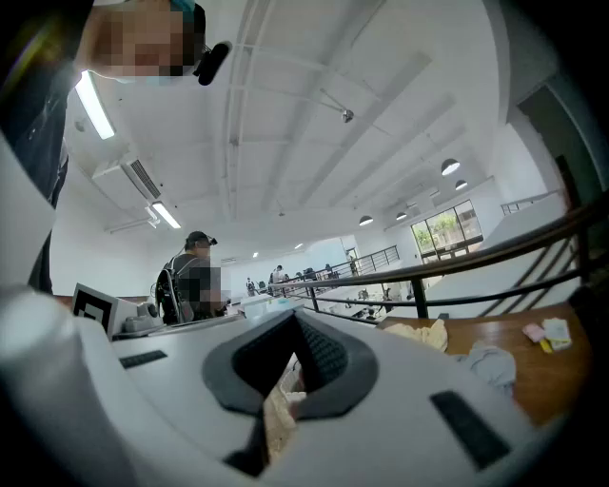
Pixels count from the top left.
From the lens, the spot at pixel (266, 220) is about 4.9 m away.
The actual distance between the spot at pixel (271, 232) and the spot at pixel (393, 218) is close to 5.6 m.
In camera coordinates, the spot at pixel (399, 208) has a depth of 5.7 m.
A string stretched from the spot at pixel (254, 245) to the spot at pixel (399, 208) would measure 6.4 m.
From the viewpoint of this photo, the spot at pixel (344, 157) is 3.2 m away.
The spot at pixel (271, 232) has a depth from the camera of 4.9 m.
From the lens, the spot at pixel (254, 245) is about 4.7 m away.
